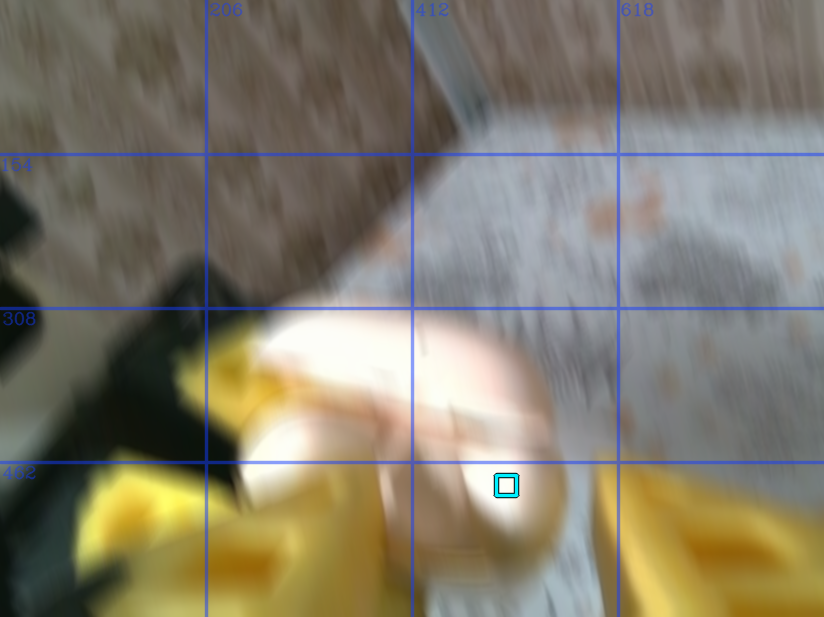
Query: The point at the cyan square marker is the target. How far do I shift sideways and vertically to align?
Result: right 0.3 centimeters / up 0.6 centimeters
